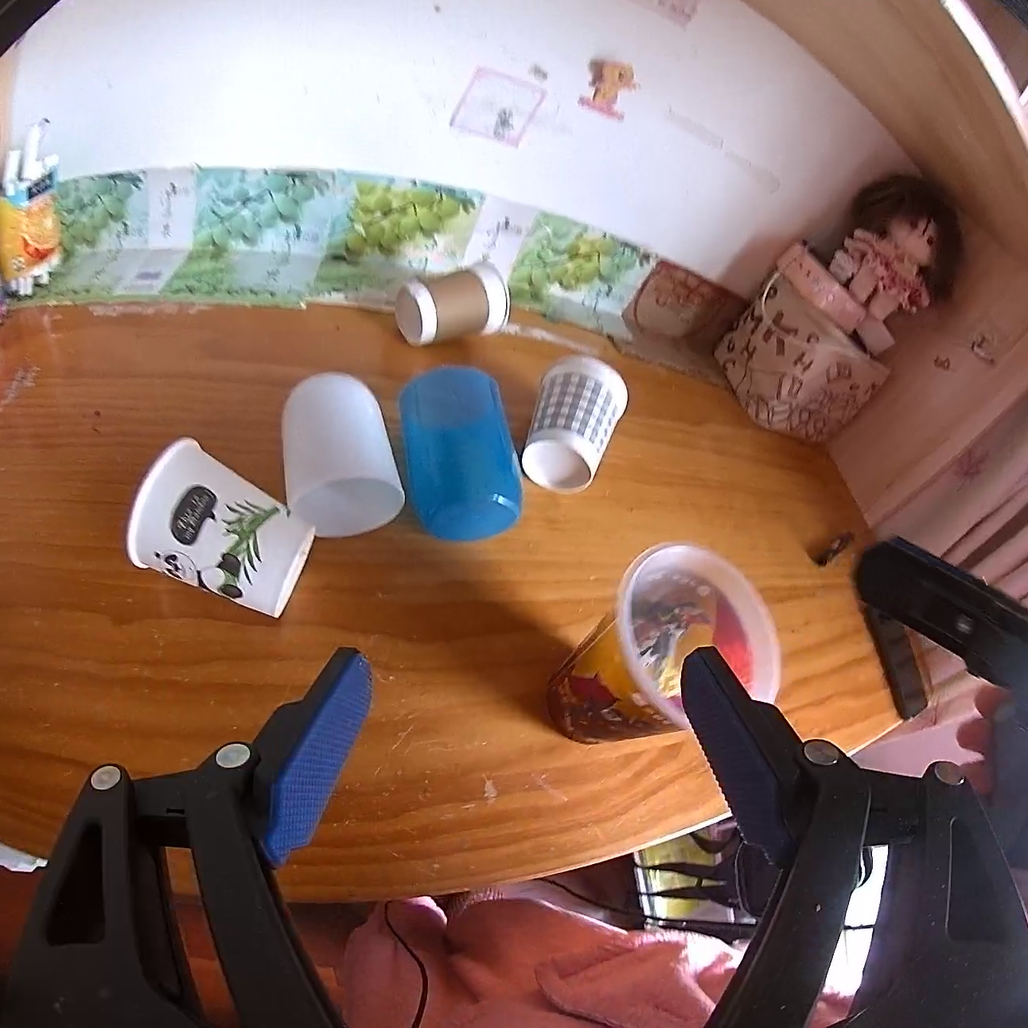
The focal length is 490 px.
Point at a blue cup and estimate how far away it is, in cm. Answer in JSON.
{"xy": [457, 455], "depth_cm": 27.9}
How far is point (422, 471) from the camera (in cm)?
27.6
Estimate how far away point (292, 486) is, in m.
0.236
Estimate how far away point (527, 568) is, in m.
0.316
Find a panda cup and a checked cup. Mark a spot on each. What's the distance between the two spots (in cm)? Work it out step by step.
Panda cup: at (218, 527), depth ≈ 19.2 cm
Checked cup: at (574, 423), depth ≈ 32.7 cm
Gap across the image ≈ 18.7 cm
Depth gap = 32.7 − 19.2 = 13.5 cm
Total distance = √(gap across the image² + depth gap²) = √(18.7² + 13.5²) = 23.1 cm
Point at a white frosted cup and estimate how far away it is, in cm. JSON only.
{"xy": [341, 455], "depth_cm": 24.5}
